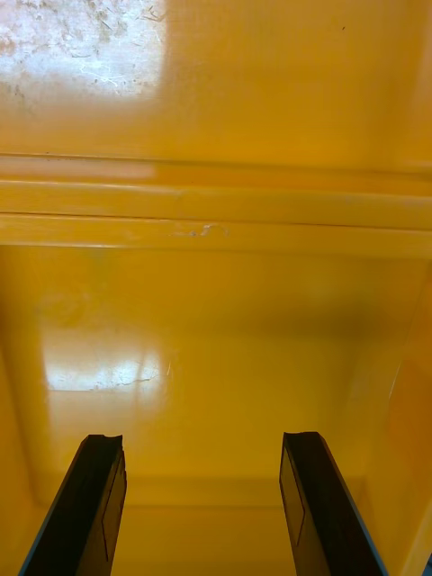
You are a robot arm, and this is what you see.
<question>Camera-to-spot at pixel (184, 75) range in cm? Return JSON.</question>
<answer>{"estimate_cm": 19.3}</answer>
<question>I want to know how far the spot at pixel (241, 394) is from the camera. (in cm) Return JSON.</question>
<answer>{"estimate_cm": 27.7}</answer>
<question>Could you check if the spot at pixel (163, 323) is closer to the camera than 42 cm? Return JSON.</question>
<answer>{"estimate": true}</answer>
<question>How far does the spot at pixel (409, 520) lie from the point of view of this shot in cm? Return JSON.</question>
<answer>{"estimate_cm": 25.5}</answer>
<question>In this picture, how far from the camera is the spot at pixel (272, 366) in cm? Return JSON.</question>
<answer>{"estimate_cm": 26.8}</answer>
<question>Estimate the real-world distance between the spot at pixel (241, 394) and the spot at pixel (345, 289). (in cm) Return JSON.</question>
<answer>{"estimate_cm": 11.3}</answer>
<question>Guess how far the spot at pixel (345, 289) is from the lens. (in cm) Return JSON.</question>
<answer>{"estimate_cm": 24.4}</answer>
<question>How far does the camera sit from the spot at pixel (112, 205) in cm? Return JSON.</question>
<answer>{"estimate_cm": 15.5}</answer>
